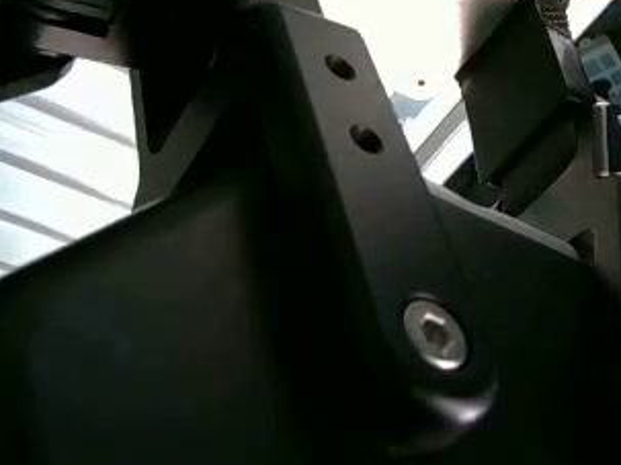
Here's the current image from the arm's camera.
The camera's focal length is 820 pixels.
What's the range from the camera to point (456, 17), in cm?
15 centimetres

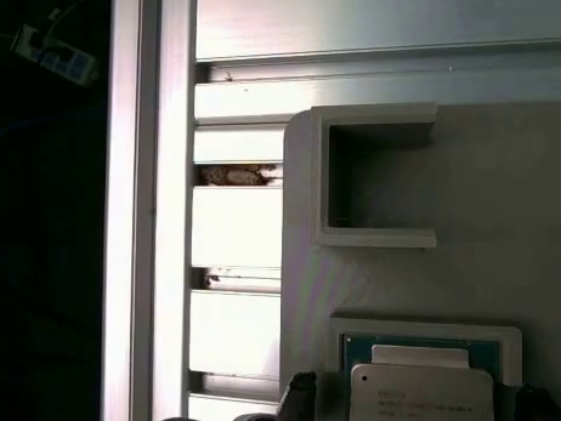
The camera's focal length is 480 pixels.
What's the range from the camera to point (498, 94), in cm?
16 centimetres

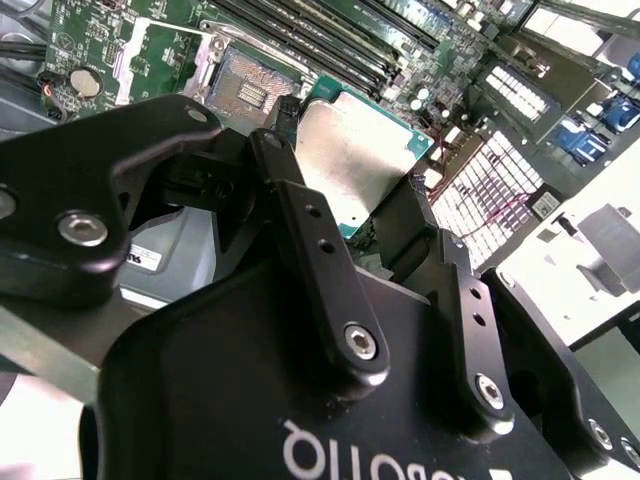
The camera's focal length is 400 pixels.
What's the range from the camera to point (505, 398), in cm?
8 centimetres

